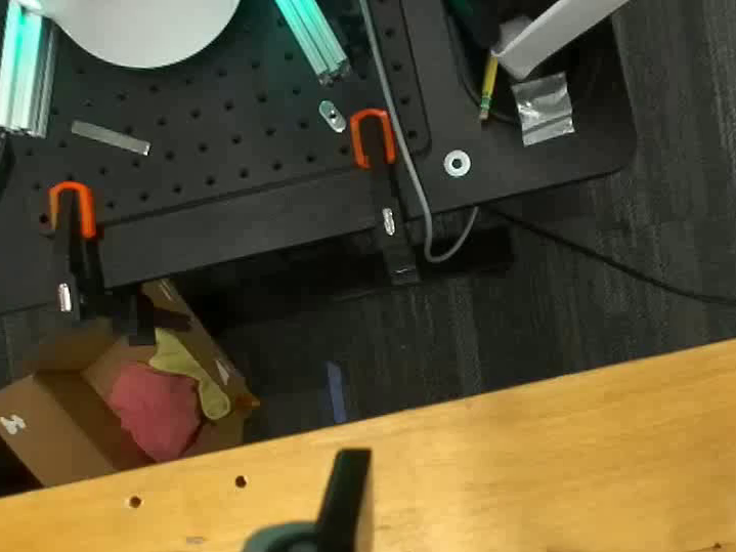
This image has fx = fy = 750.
For this image, determine the depth of the box at (47, 413).
approximately 98.6 centimeters
Confirm or deny: the cloth at (152, 395) is wider than 30 centimeters. Answer yes or no.
no
What is the depth value of the cloth at (152, 395)?
approximately 109.0 centimeters
Judging from the image, how far is the cloth at (152, 395) from the box at (47, 413)?
approximately 14.4 centimeters
